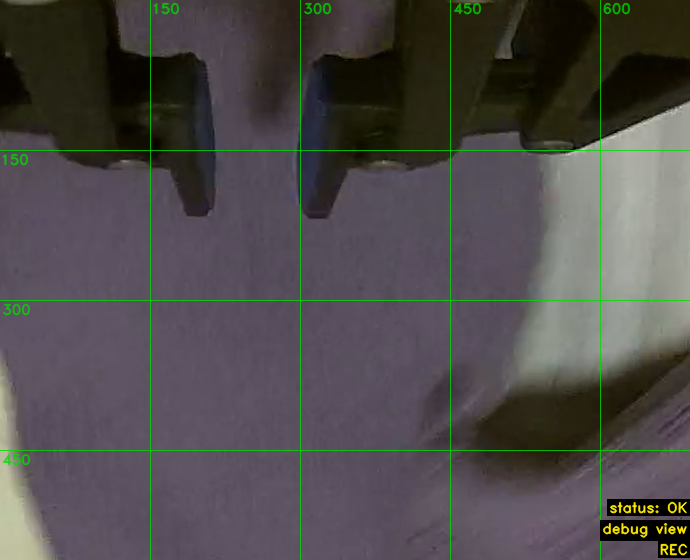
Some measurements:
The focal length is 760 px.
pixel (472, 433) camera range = 22.6 cm.
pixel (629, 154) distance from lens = 18.6 cm.
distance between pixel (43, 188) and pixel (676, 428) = 19.9 cm.
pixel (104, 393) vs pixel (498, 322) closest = Pixel (498, 322).
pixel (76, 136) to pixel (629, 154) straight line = 14.3 cm.
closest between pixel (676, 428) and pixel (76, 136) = Pixel (76, 136).
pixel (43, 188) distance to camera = 21.0 cm.
